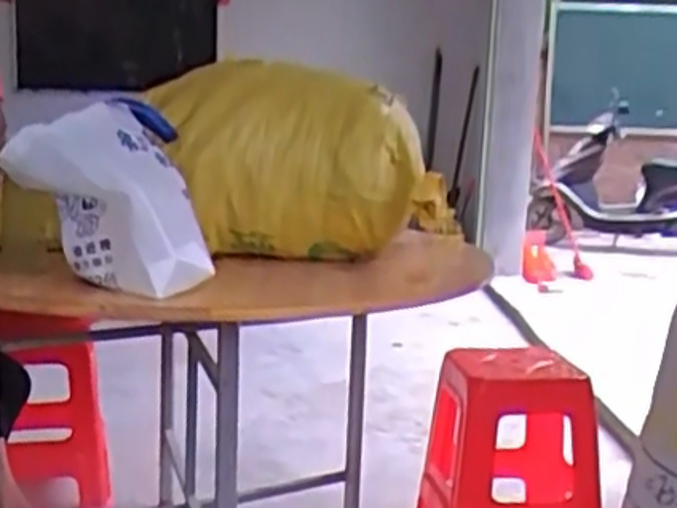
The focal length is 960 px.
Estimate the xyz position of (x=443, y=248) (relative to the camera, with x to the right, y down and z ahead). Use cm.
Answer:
(19.9, -1.1, 183.0)

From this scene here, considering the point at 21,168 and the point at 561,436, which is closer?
the point at 21,168

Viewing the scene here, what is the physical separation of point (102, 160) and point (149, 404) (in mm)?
1293

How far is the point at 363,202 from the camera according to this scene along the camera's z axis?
1.488 metres

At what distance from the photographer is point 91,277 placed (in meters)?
1.351

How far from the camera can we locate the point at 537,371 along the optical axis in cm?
192.7

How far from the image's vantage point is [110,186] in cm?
130.6

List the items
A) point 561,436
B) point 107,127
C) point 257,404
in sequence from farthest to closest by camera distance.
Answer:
point 257,404, point 561,436, point 107,127

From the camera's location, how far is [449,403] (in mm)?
2044

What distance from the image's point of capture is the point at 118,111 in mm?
1417

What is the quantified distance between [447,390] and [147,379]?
86.5 centimetres

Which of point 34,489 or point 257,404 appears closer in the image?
point 34,489

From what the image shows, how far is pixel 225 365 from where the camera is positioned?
1484mm

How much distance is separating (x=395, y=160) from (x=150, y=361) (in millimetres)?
1264

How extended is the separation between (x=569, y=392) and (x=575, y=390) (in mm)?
13

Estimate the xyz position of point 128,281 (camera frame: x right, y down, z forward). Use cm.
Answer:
(-28.3, 3.8, 128.9)

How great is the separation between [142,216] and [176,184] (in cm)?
8.1

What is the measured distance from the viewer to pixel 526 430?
1965 millimetres

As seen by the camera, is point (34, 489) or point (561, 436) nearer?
point (561, 436)

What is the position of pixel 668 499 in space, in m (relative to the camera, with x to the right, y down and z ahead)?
(0.446, 0.332, 1.303)

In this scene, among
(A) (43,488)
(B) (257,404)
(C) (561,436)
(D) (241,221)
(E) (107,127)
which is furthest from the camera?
(B) (257,404)

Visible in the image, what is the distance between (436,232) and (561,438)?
1.623 ft

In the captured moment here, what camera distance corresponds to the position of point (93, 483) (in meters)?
2.285
